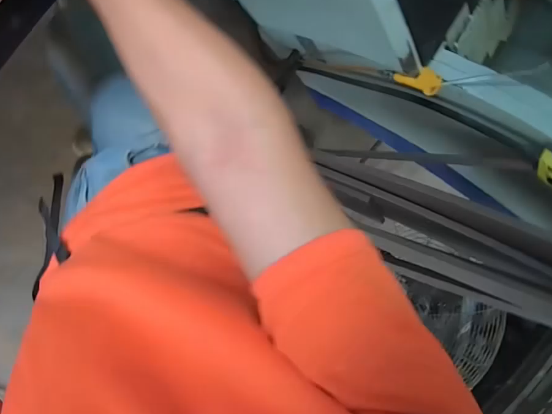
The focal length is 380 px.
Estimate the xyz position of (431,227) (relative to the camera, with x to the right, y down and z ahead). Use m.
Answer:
(0.398, 0.059, 0.894)

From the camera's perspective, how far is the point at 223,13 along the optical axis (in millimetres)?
1121

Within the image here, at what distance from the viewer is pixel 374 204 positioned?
961mm

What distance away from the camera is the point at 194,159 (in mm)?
240

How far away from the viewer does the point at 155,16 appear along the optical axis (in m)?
0.229

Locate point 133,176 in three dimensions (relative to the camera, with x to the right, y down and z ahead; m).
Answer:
(-0.185, -0.039, 0.467)

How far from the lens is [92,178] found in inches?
20.79

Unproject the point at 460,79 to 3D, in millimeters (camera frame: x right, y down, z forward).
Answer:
(406, -240, 695)

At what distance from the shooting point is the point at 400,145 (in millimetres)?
1296

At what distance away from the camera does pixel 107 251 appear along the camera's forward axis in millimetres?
375

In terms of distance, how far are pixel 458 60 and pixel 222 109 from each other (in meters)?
0.715

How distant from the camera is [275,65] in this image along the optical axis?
4.592 ft

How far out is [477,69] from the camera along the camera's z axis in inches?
26.91
